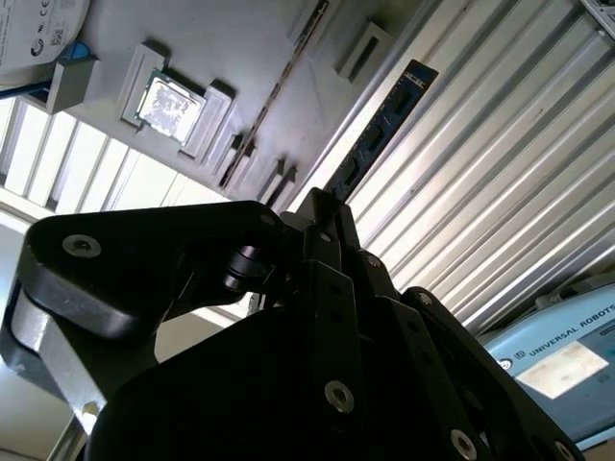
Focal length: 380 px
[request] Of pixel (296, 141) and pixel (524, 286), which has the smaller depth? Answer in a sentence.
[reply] The nearer to the camera, of pixel (296, 141) and pixel (524, 286), is pixel (296, 141).
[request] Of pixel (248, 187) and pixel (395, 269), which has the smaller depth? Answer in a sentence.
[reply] The nearer to the camera, of pixel (248, 187) and pixel (395, 269), is pixel (248, 187).
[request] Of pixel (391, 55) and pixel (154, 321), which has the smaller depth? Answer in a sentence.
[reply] The nearer to the camera, of pixel (391, 55) and pixel (154, 321), is pixel (154, 321).
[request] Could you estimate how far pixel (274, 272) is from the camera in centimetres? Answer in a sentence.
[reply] Pixel (274, 272) is at a depth of 11.0 centimeters.
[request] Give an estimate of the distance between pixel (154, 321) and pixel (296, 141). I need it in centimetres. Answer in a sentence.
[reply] The 3D distance between pixel (154, 321) and pixel (296, 141) comes to 22.1 centimeters.
